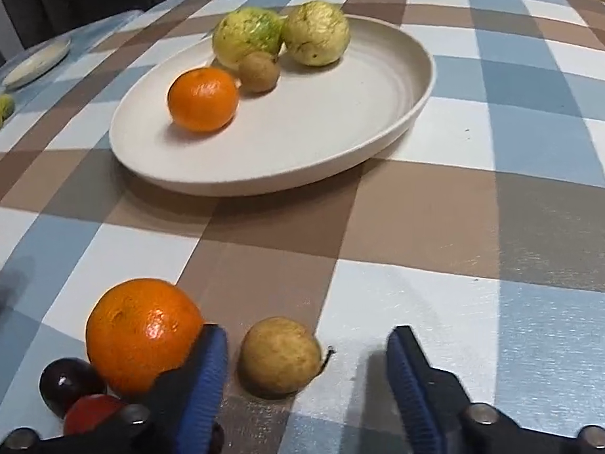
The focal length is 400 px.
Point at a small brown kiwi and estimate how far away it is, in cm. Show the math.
Location: (280, 356)
Edge pixels: (248, 329), (304, 388)
Size in the image = sqrt((304 - 248)^2 + (388 - 329)^2) = 81 px
Actual size ≈ 2.6 cm
Distance = focal length * actual size / size in the image = 400 * 2.6 / 81 = 12.8 cm
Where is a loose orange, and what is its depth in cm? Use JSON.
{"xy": [144, 334], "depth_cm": 11.5}
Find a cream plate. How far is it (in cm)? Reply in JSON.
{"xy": [352, 113], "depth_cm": 22.4}
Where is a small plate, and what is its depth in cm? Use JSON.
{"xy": [37, 64], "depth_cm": 71.7}
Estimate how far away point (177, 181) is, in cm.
17.0
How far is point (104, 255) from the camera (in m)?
0.187
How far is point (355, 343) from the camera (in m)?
0.139
